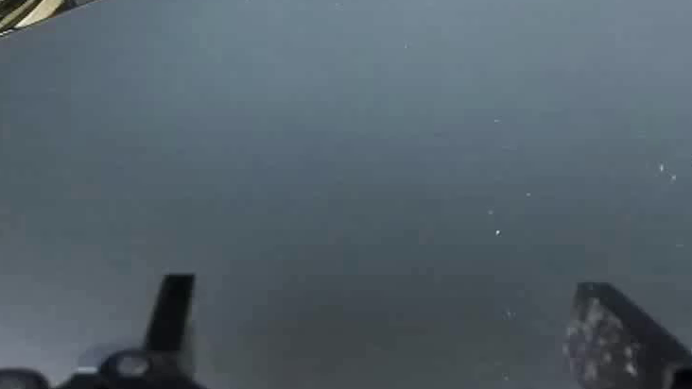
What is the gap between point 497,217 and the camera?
438 millimetres

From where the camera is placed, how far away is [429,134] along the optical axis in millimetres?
427

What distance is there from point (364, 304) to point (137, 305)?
0.477 feet

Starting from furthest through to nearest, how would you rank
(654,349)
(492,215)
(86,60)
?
(492,215) → (86,60) → (654,349)

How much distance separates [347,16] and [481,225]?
0.491 ft

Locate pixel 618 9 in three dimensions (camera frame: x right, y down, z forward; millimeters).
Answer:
(153, -105, 426)

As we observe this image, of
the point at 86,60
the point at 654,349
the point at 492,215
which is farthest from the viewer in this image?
the point at 492,215

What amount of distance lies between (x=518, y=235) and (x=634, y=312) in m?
0.298

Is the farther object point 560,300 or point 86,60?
point 560,300

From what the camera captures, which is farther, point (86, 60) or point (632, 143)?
point (632, 143)

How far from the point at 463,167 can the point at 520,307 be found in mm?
96

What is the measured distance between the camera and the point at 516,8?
421 mm

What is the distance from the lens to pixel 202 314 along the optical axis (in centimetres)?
43.4

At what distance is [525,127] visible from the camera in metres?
0.431

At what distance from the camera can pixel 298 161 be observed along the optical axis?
425 millimetres

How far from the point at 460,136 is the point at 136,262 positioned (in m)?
0.215

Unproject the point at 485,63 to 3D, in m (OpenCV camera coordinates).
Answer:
(0.080, -0.076, 0.424)

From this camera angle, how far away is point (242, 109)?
418 millimetres

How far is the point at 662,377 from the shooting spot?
13.3 cm

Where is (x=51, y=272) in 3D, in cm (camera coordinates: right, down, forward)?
(-18.9, 5.0, 42.4)

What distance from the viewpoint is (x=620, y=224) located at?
1.459 feet

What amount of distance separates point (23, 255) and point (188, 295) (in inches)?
13.16
